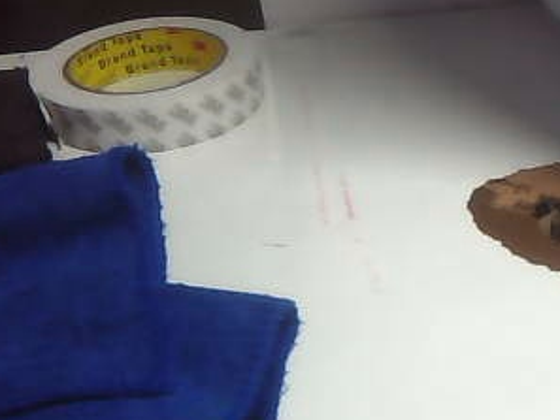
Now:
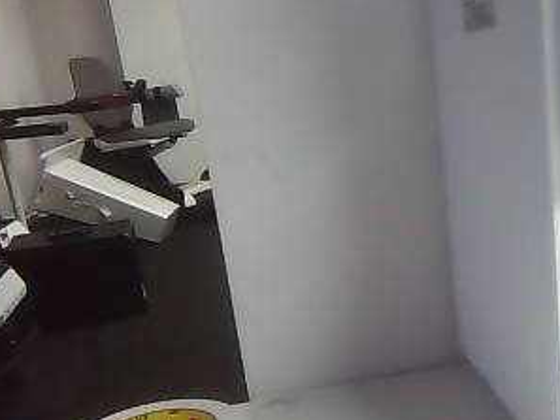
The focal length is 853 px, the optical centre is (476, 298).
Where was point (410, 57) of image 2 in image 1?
out of view
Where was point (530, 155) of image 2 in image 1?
out of view
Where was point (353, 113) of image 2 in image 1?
out of view
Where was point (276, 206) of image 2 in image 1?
out of view
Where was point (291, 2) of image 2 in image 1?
out of view
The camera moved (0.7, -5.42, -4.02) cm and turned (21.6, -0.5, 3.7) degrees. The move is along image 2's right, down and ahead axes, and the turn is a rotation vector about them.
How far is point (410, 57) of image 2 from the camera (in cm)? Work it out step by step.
Same point in image 1: out of view, so can't triangulate
Estimated depth: about 56.1 cm
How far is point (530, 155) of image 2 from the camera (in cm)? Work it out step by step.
Same point in image 1: out of view, so can't triangulate
Estimated depth: about 42.9 cm
